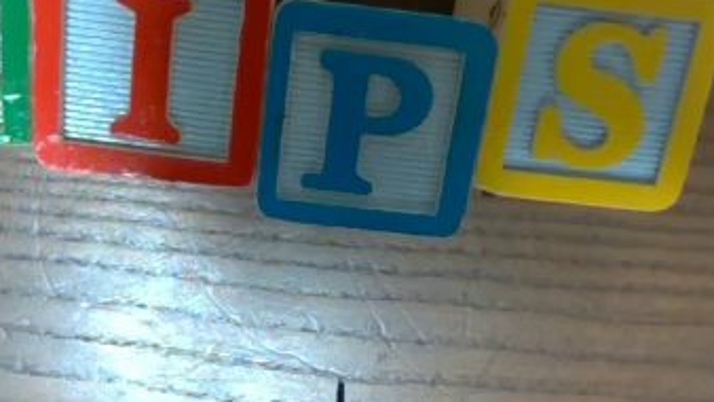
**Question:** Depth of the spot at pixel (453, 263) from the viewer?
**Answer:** 13.3cm

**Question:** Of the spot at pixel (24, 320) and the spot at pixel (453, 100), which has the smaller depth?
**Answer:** The spot at pixel (453, 100)

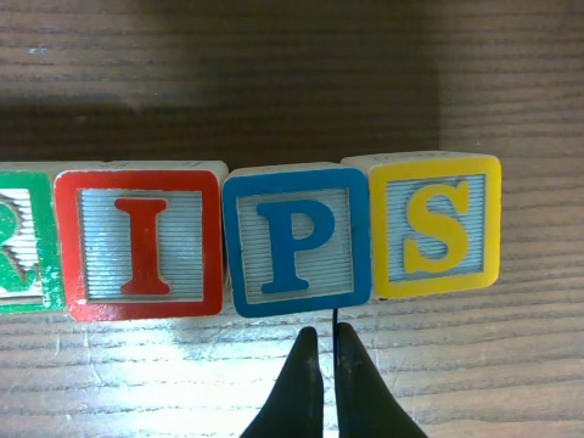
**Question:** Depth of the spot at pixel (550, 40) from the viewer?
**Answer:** 10.8cm

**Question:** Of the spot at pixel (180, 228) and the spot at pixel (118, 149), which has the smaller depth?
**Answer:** The spot at pixel (180, 228)

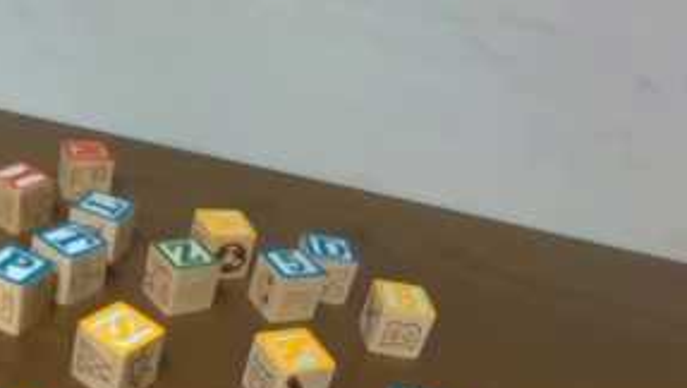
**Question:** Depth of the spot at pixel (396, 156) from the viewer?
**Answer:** 63.0cm

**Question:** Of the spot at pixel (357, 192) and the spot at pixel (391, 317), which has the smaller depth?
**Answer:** The spot at pixel (391, 317)

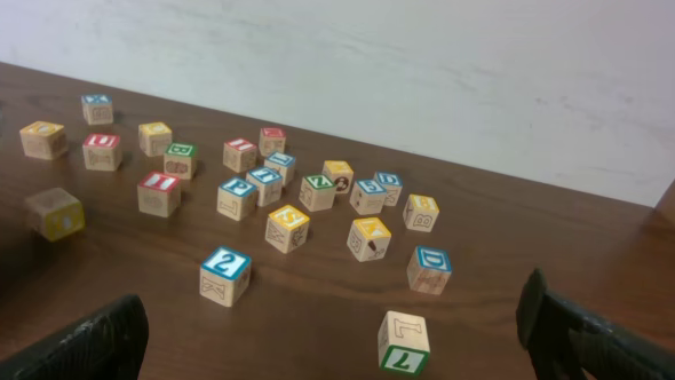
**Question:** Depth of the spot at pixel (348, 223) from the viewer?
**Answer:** 41.9cm

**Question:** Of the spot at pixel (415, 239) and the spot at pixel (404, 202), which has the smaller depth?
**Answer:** The spot at pixel (415, 239)

